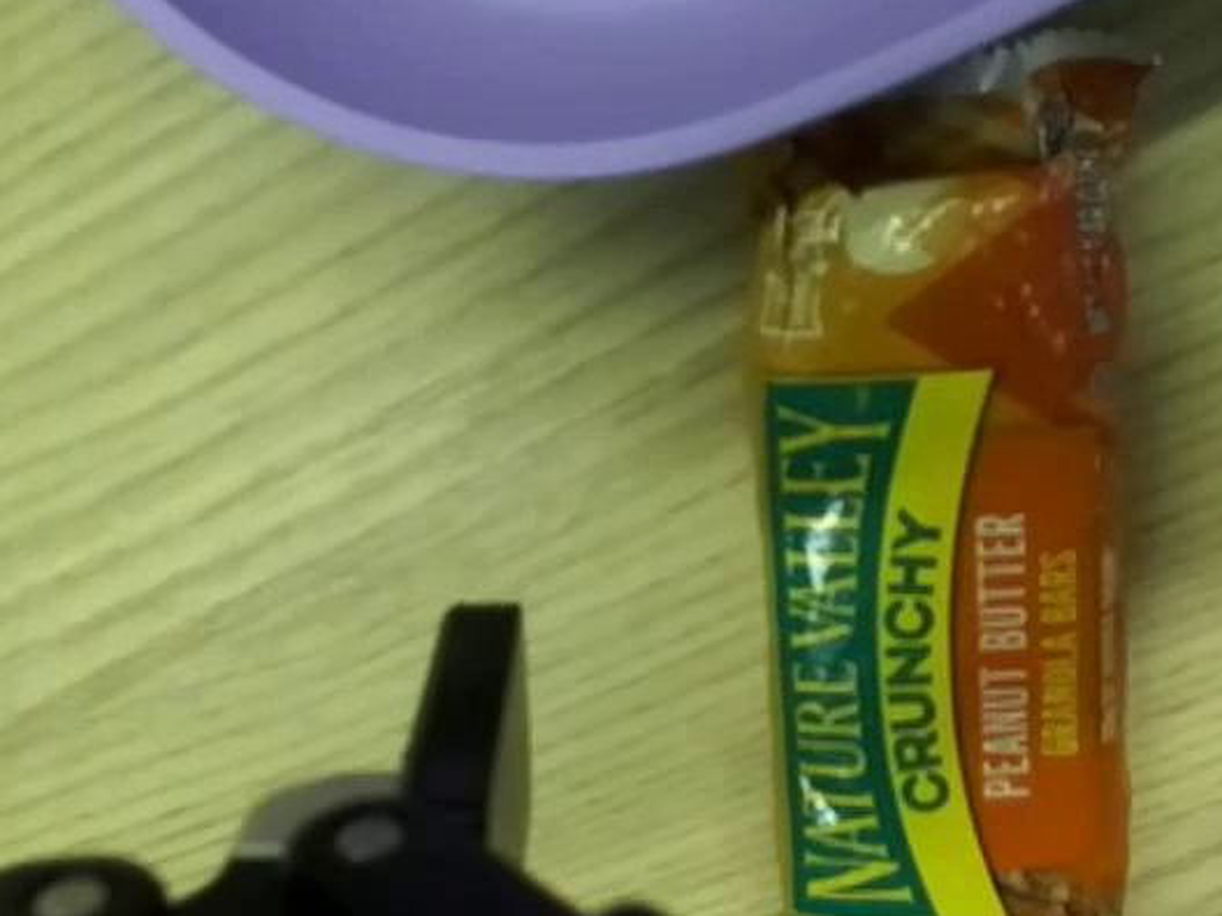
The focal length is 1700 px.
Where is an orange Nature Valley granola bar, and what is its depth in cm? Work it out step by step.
Position in the image: (942, 256)
Edge pixels: (767, 533), (1113, 539)
Apparent size = √((1113 − 767)² + (539 − 533)²) = 346 px
True size ≈ 3.9 cm
Depth = focal length × true size / apparent size = 1700 × 3.9 / 346 = 19.2 cm
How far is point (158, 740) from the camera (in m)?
0.234
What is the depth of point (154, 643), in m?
0.230
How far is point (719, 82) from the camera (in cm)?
18.2
